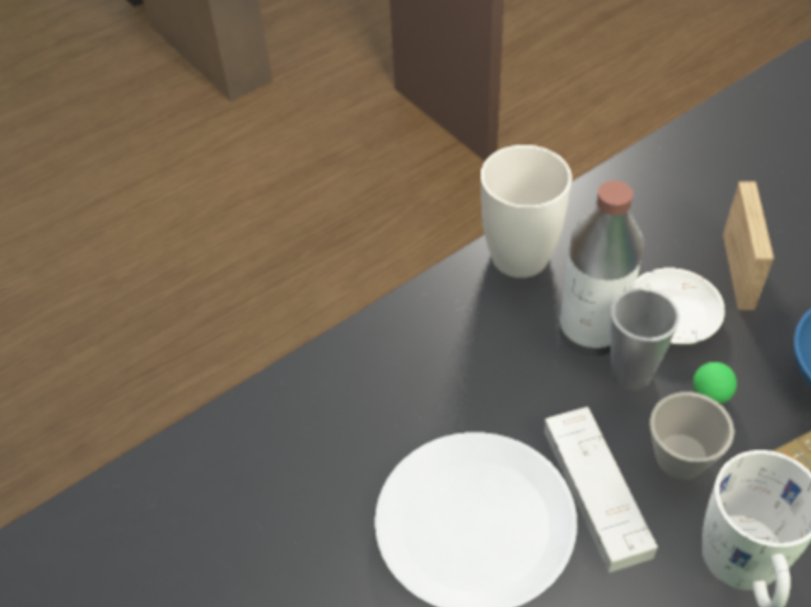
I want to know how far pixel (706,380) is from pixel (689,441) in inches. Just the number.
2.4
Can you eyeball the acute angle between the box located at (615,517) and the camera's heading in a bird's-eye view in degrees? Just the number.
14
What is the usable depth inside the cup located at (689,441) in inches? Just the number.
1.9
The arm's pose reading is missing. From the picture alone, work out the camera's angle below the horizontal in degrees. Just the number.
50
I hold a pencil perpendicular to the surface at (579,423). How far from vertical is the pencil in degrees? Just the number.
0
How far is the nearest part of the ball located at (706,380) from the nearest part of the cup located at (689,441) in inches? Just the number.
1.2
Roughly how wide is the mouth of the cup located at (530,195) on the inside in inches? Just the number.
3.4
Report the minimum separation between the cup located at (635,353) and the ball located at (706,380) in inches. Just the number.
1.4
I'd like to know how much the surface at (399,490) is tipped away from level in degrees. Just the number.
29
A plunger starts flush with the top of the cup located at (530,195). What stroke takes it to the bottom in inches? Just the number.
4.4
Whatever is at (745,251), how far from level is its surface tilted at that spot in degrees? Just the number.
89
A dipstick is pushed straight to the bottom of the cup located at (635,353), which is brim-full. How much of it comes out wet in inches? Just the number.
3.4
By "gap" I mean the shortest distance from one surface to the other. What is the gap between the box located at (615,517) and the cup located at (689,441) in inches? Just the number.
1.5
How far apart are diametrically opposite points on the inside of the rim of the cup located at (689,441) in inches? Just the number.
2.6
